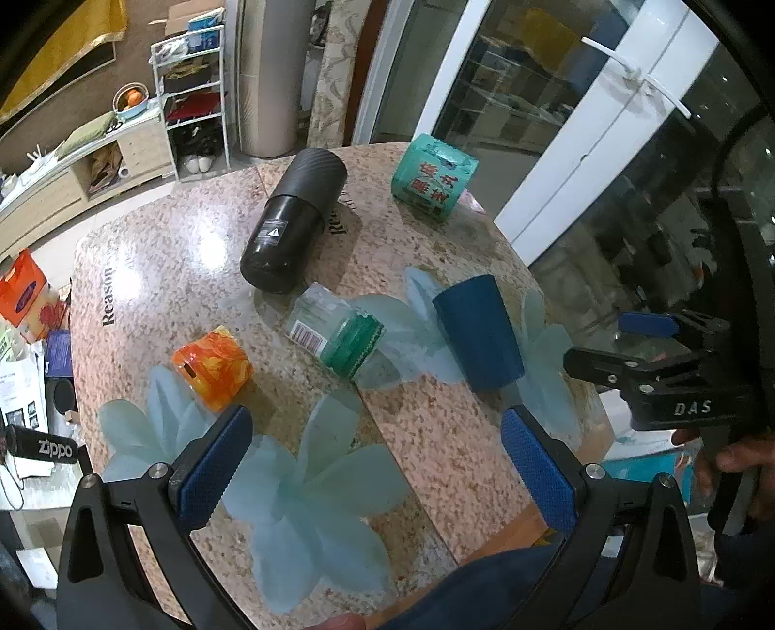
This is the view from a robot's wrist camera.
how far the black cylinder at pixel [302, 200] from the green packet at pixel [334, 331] 146mm
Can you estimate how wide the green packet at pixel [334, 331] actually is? 55mm
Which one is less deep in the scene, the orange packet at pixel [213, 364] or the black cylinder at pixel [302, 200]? the orange packet
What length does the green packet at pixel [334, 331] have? 78mm
